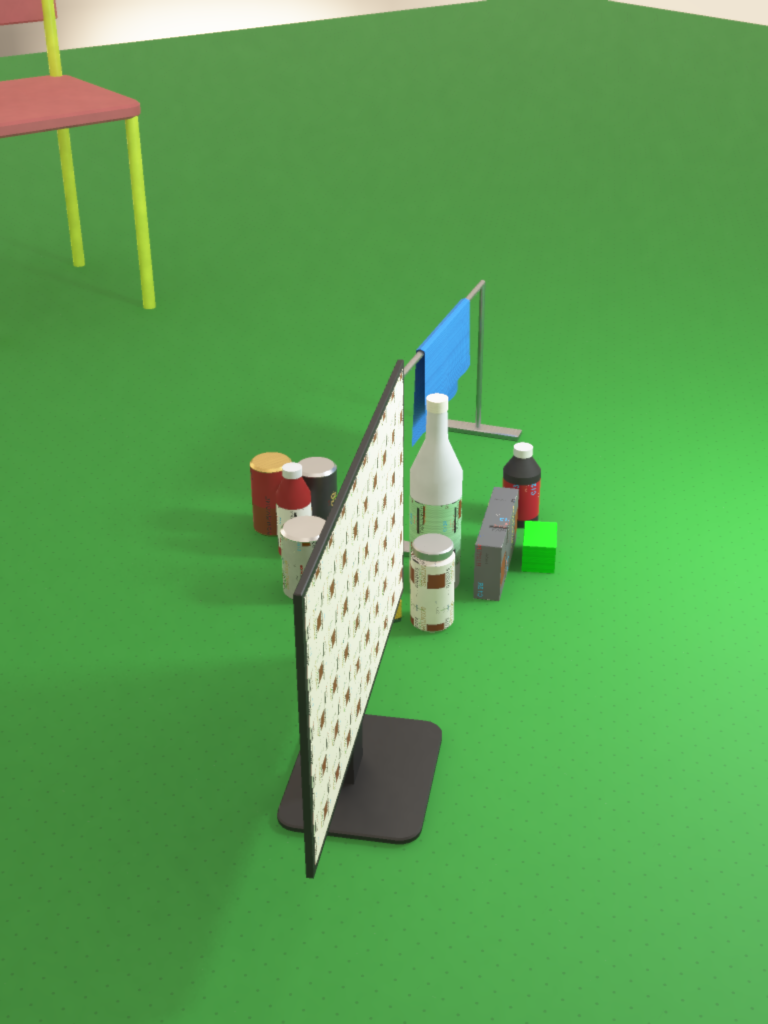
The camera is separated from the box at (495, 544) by 1.89 m.
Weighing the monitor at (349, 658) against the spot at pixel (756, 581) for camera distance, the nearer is the monitor at (349, 658).
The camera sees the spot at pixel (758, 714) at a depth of 1.69 m.
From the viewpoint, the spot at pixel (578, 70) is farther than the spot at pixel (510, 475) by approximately 3.41 m.
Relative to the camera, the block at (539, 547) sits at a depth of 1.98 m.
